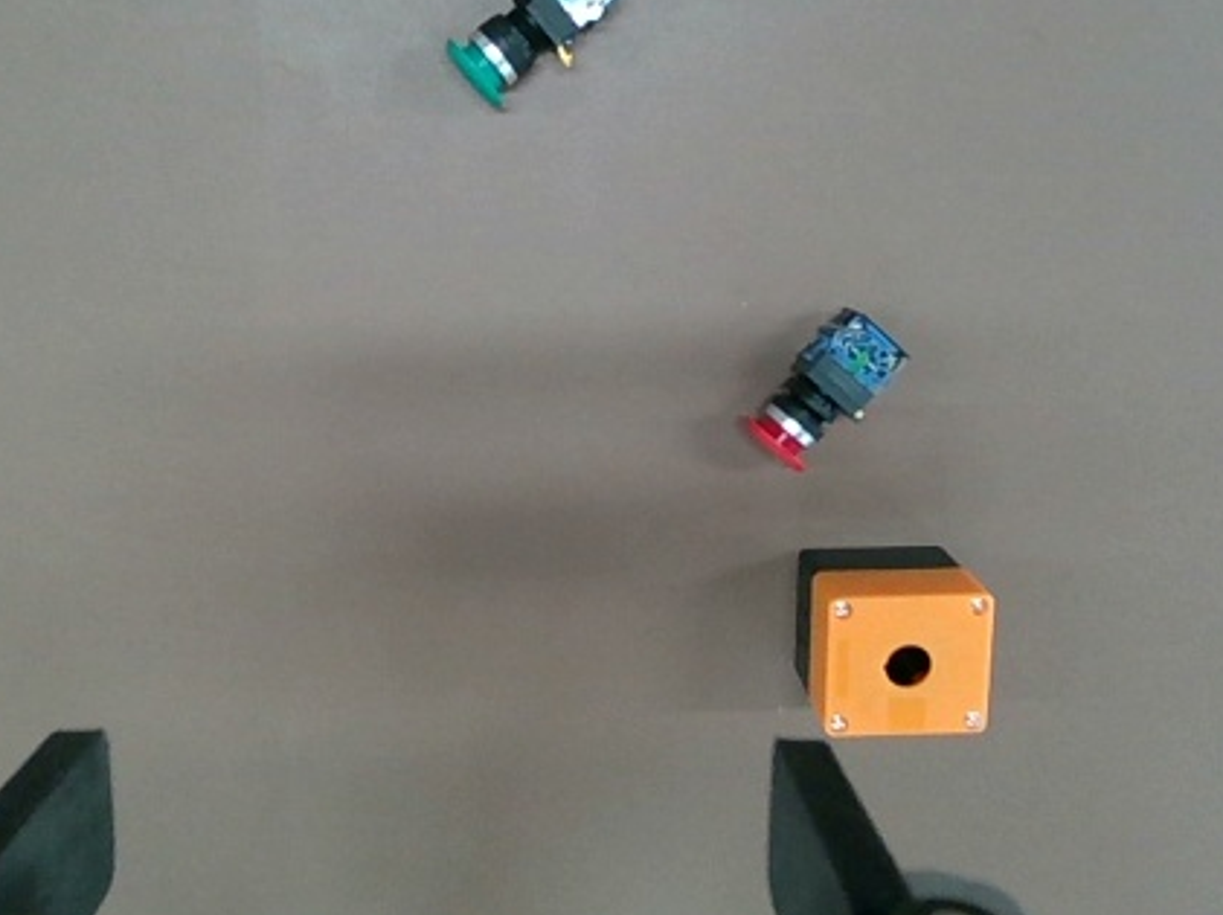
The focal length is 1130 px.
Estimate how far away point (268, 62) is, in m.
0.534
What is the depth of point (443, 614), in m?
0.589
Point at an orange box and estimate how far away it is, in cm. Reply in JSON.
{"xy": [896, 625], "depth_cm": 52.0}
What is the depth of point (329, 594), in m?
0.587
